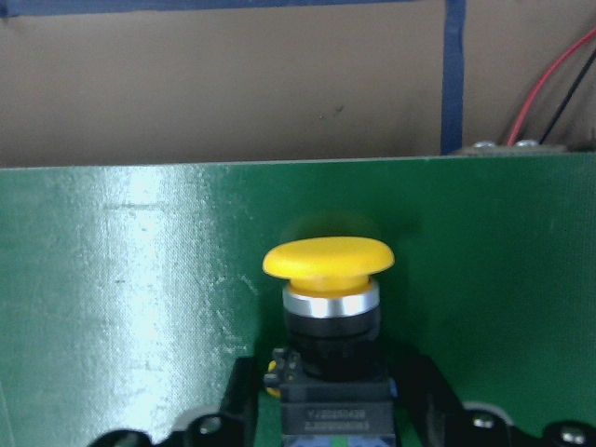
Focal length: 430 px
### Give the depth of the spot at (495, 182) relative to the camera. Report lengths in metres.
approx. 0.146 m

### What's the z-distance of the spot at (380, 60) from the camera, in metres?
approx. 0.216 m

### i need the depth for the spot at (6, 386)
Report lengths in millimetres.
approx. 167 mm

